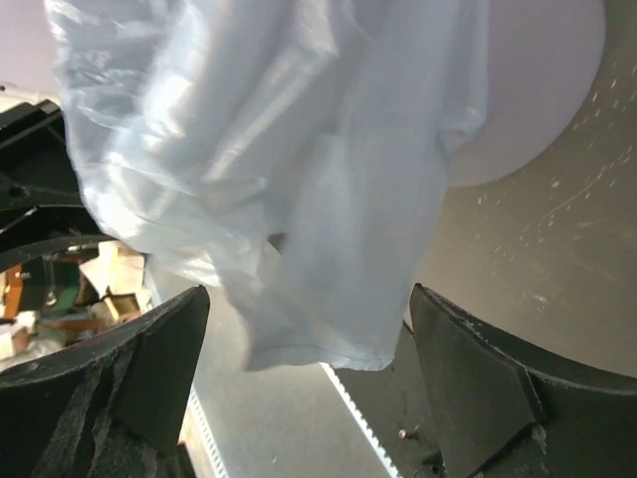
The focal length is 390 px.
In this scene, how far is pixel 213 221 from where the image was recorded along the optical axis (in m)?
0.12

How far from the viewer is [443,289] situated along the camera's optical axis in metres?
0.35

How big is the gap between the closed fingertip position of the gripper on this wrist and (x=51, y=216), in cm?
20.5

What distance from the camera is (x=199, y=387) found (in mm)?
721

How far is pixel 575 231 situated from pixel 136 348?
284 millimetres

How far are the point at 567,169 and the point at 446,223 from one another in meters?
0.10

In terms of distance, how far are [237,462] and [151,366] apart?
62.0 centimetres

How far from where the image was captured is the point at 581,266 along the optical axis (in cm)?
26.5

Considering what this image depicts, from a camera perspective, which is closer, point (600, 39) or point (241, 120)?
point (241, 120)

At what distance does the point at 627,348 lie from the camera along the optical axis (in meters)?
0.25

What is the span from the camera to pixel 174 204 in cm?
11.6

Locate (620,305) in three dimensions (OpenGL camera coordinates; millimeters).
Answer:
(195, -41, -249)

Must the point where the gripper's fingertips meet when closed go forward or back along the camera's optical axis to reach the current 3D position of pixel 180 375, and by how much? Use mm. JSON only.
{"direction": "back", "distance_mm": 30}

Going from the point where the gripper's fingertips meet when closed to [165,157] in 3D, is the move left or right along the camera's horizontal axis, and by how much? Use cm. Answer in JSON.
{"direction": "left", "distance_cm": 3.8}

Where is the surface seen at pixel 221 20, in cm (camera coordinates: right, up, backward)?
(-2.3, 5.4, -9.3)

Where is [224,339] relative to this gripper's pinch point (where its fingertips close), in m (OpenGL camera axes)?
(-0.152, -0.140, -0.494)

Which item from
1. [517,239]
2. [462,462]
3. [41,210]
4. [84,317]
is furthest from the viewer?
[84,317]

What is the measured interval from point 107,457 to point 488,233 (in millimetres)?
300

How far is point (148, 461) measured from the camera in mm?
96

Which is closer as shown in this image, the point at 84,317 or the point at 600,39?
the point at 600,39

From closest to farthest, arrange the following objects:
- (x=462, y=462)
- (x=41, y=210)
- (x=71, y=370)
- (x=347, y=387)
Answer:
(x=71, y=370)
(x=462, y=462)
(x=41, y=210)
(x=347, y=387)

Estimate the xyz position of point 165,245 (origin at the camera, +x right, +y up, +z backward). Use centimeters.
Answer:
(-5.1, -0.1, -13.0)

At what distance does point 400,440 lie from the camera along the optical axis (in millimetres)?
378

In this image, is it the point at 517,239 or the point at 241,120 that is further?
the point at 517,239

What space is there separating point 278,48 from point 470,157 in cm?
25.1

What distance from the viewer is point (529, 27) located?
27.3cm

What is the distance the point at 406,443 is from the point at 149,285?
0.72 m
